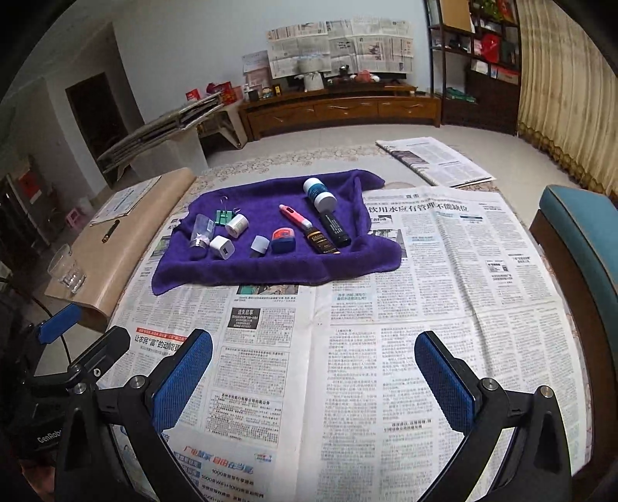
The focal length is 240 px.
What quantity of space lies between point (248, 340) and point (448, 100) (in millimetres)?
2469

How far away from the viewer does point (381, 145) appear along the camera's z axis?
0.556 meters

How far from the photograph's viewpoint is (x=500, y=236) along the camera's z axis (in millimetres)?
305

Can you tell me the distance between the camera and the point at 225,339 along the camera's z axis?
0.274m

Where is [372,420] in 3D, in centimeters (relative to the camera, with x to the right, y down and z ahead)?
(5.7, 15.2, 19.0)

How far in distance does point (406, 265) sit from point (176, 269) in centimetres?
34.2

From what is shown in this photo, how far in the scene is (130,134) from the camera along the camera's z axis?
46.07 inches

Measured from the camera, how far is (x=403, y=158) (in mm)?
488

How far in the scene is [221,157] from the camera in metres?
1.893

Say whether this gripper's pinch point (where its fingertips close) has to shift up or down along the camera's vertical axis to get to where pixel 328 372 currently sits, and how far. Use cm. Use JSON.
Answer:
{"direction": "down", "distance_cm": 7.8}

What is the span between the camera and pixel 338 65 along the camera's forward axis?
1.554 metres

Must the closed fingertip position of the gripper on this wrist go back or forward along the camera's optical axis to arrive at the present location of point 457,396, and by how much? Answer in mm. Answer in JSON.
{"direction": "back", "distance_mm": 67}

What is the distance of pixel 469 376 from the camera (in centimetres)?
6.5

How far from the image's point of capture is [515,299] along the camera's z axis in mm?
232

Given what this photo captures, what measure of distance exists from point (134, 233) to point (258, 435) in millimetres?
491

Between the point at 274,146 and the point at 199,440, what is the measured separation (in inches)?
79.60

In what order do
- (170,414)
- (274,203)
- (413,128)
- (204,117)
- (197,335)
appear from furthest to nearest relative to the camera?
(413,128), (204,117), (274,203), (197,335), (170,414)

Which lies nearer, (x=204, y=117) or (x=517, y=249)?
(x=517, y=249)

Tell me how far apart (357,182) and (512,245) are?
0.291 m

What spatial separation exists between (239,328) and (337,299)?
0.128 m

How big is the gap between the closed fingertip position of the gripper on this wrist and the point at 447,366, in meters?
0.074

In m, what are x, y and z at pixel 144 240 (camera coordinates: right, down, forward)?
(-0.385, -0.053, 0.441)

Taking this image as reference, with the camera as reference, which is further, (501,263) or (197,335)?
(501,263)

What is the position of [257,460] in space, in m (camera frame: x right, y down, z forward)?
(-0.057, 0.198, 0.175)

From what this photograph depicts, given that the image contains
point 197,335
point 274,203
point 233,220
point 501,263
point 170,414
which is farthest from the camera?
point 274,203

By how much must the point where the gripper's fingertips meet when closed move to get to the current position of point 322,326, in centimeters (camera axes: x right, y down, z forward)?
(0.9, 3.6, 14.0)

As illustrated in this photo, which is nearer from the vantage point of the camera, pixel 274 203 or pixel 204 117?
pixel 274 203
